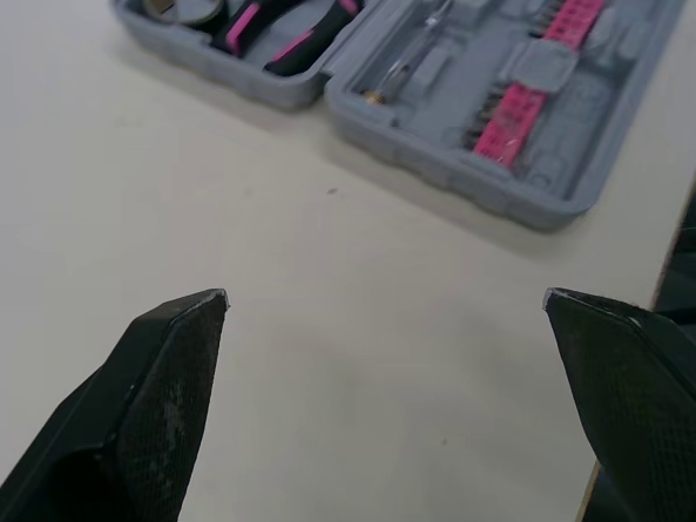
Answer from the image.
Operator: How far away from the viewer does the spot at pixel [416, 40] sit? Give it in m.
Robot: Around 0.222m.
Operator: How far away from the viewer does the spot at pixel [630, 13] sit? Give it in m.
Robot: Around 0.229m.
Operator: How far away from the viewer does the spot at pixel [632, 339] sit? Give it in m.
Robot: Around 0.072m.
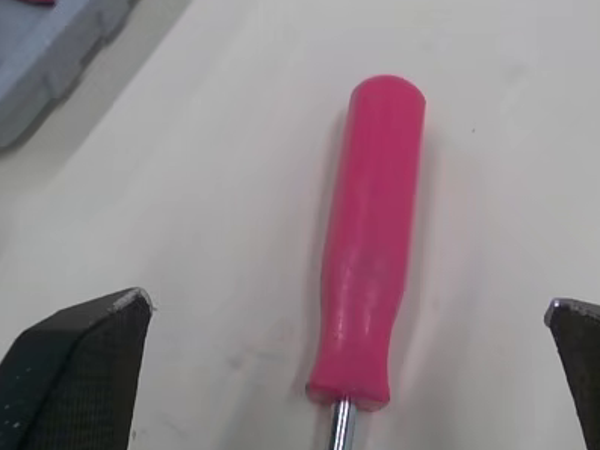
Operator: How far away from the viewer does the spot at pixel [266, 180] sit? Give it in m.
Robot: Around 0.164m.
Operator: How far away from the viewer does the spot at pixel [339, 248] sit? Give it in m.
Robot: Around 0.139m.
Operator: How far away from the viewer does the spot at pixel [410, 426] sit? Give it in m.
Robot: Around 0.134m.
